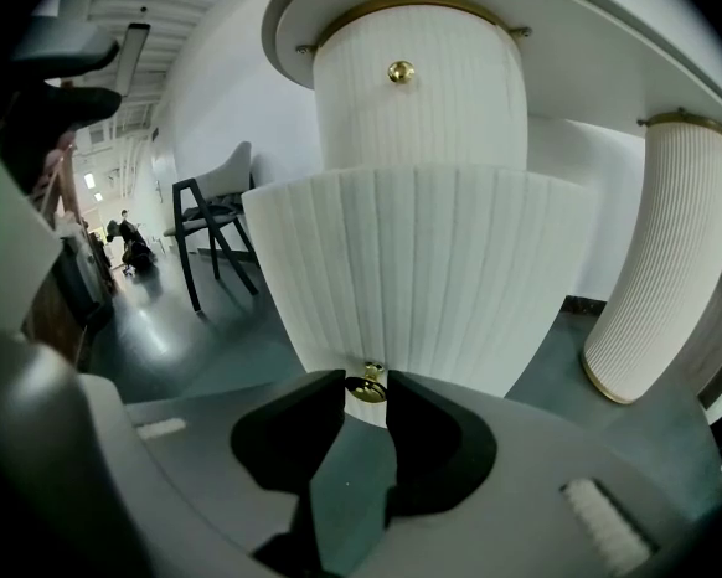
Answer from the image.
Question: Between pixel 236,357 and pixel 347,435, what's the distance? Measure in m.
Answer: 0.466

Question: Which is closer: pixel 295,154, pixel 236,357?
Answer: pixel 236,357

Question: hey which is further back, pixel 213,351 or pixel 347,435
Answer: pixel 213,351

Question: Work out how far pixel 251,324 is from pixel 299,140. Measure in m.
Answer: 0.864

